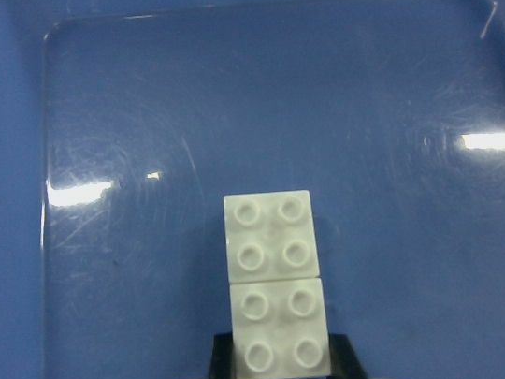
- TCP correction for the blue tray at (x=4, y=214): left: 101 mm / up: 54 mm
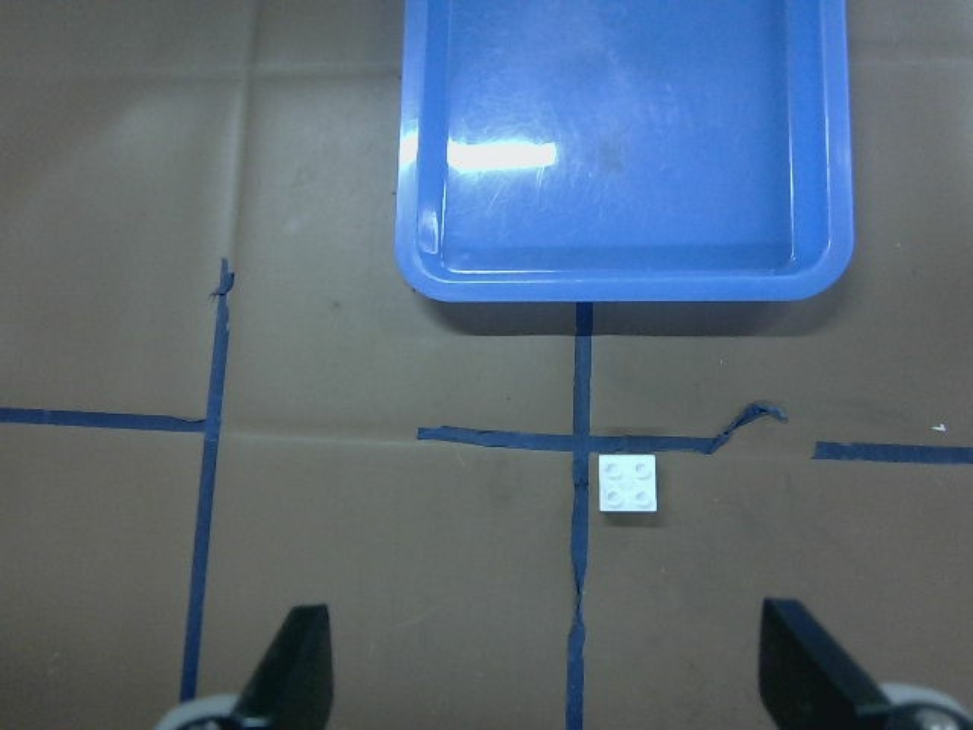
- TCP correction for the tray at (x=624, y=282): right: 64 mm / up: 78 mm
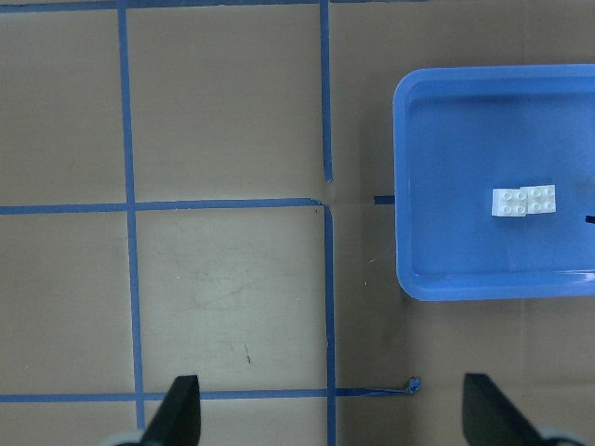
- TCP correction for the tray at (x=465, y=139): right: 184 mm / up: 118 mm
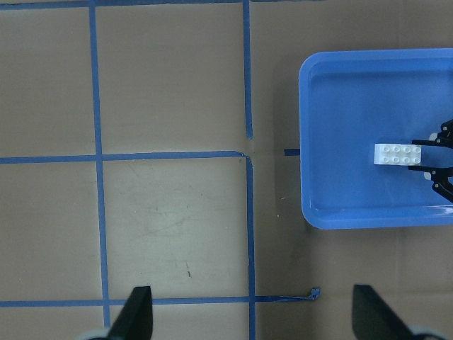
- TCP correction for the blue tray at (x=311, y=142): right: 118 mm / up: 63 mm
